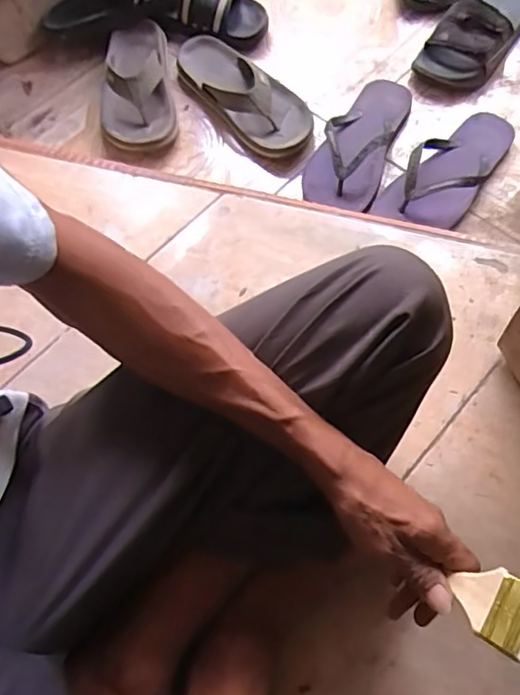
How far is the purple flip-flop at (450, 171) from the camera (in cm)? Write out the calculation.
Opposite edges: (493, 114), (408, 222)
Physical size ≈ 19.3 cm
Apparent size = sqrt((493 - 408)^2 + (222 - 114)^2) = 137 px
Focal length ≈ 560 px
Distance = focal length * physical size / apparent size = 560 * 19.3 / 137 = 78.9 cm
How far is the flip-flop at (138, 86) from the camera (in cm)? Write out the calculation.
Opposite edges: (144, 20), (144, 151)
Physical size ≈ 20.1 cm
Apparent size = 151 - 20 = 131 px
Distance = focal length * physical size / apparent size = 560 * 20.1 / 131 = 85.9 cm
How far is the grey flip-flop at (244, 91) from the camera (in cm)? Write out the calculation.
Opposite edges: (187, 39), (299, 151)
Physical size ≈ 24.3 cm
Apparent size = sqrt((299 - 187)^2 + (151 - 39)^2) = 158 px
Distance = focal length * physical size / apparent size = 560 * 24.3 / 158 = 86.1 cm
